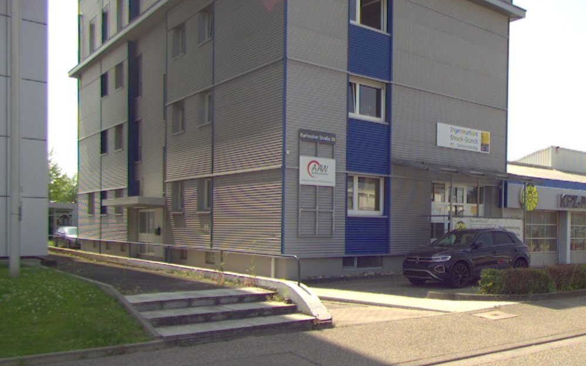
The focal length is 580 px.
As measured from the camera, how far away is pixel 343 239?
57.8 feet

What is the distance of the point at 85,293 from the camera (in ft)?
26.9

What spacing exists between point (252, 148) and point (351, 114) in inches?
126

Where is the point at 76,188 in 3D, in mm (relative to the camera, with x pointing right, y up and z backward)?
(-12293, -405, -35557)

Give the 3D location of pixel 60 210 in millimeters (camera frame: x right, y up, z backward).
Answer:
(-20488, -2502, -54875)

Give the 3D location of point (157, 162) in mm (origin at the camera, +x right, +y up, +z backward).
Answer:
(-5581, 769, -25590)

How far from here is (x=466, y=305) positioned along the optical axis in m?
10.4

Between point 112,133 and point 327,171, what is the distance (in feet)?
52.0

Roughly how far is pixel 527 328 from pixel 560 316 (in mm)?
1453

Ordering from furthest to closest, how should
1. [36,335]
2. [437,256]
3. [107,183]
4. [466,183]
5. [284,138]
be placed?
1. [107,183]
2. [466,183]
3. [284,138]
4. [437,256]
5. [36,335]

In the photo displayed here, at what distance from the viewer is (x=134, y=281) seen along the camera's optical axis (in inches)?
403

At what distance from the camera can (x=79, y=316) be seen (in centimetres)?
729

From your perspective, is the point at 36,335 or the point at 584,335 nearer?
the point at 36,335

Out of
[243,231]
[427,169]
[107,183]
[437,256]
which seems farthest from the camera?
[107,183]

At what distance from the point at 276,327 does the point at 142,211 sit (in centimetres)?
2172

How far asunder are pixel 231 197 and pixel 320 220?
3.50 meters

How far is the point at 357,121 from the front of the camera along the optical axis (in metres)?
18.3

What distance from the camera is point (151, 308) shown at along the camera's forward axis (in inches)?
313

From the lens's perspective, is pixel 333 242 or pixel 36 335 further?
pixel 333 242

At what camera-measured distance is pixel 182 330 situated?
7.11 meters

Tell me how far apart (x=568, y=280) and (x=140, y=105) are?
20.8m

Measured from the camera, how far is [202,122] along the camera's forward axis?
21.4m

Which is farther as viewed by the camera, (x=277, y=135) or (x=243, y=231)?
(x=243, y=231)
